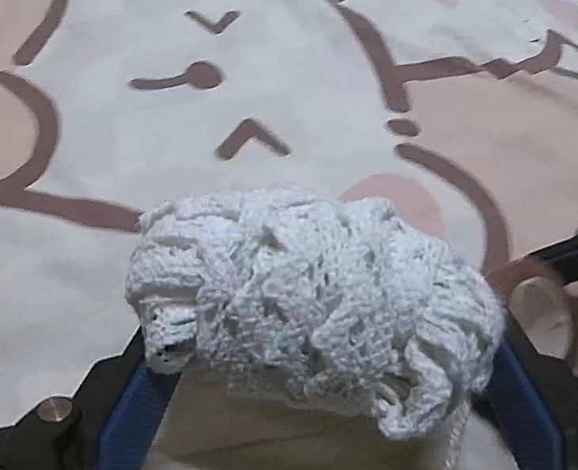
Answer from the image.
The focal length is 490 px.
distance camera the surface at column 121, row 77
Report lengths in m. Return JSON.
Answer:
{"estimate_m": 0.208}
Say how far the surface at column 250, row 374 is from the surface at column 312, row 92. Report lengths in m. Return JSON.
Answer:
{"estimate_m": 0.154}
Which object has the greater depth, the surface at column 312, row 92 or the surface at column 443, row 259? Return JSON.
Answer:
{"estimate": "surface at column 312, row 92"}
